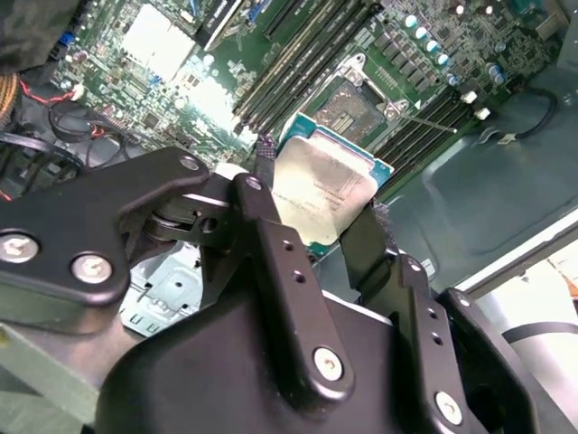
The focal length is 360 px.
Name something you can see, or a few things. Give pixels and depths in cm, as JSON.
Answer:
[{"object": "socket", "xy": [348, 114], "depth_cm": 31.5}, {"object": "cpu", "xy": [321, 186], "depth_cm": 14.3}]

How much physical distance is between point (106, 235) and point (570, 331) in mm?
431

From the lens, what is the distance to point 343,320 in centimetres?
8.4

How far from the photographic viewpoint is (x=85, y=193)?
75 mm

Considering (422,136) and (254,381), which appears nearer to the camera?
(254,381)

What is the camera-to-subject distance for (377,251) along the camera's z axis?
129mm

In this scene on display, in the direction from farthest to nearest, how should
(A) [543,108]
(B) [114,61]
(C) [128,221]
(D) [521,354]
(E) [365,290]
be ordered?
(D) [521,354]
(B) [114,61]
(A) [543,108]
(E) [365,290]
(C) [128,221]

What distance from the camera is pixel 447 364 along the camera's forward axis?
0.256 ft

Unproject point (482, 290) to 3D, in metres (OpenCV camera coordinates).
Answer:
(0.124, 0.048, 0.226)

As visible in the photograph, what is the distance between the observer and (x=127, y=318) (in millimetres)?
349

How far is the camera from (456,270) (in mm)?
246

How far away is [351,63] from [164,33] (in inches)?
5.92

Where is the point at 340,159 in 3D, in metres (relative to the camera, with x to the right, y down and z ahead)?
(0.021, -0.021, 0.138)

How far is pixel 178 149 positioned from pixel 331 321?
0.069m

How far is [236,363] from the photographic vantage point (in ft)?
0.200

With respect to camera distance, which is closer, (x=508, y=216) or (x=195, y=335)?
(x=195, y=335)

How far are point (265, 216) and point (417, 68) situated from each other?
25.6 centimetres

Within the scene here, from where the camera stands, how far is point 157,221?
98 millimetres
